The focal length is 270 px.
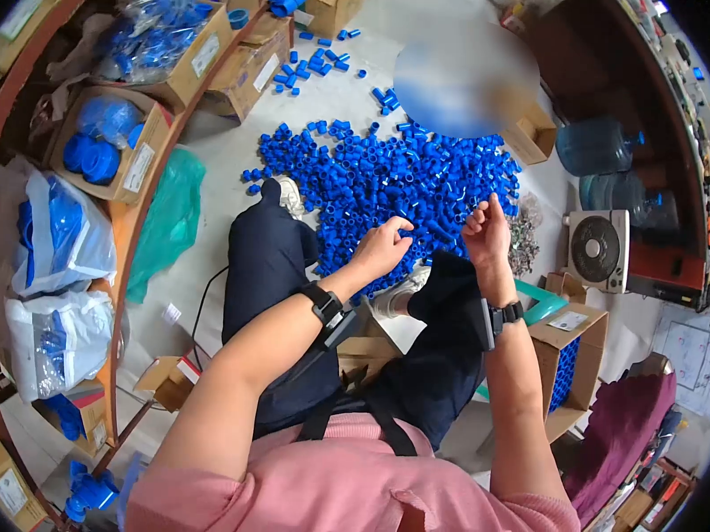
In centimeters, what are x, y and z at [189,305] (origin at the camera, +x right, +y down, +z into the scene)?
(-54.4, 13.0, 77.8)

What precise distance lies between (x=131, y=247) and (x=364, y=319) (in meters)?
0.702

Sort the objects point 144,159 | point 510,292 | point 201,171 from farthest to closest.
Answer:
point 201,171 > point 144,159 > point 510,292

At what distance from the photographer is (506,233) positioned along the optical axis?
359 mm

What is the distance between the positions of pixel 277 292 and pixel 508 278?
31.8 cm

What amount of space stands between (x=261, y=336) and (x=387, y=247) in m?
0.210

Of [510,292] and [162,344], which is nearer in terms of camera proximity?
[510,292]

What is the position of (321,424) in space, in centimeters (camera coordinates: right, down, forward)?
(-4.3, 21.0, 31.6)

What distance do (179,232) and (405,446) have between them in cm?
82.0

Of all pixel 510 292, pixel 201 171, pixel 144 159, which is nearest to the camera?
pixel 510 292

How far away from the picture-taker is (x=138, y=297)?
634mm

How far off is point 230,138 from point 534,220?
1.198m

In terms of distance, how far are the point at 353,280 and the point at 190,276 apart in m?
0.665

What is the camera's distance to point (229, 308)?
1.127 ft

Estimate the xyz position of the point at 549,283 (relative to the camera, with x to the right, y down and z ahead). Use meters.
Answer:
(0.865, 0.074, 0.989)

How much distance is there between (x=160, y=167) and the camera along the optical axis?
43.7 cm

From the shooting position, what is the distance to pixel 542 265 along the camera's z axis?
1.019 metres

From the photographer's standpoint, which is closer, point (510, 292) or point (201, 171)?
point (510, 292)

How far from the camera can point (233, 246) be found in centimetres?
35.6

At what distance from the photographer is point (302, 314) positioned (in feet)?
1.043

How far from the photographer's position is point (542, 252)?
100.2 centimetres

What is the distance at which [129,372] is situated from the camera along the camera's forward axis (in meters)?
0.713
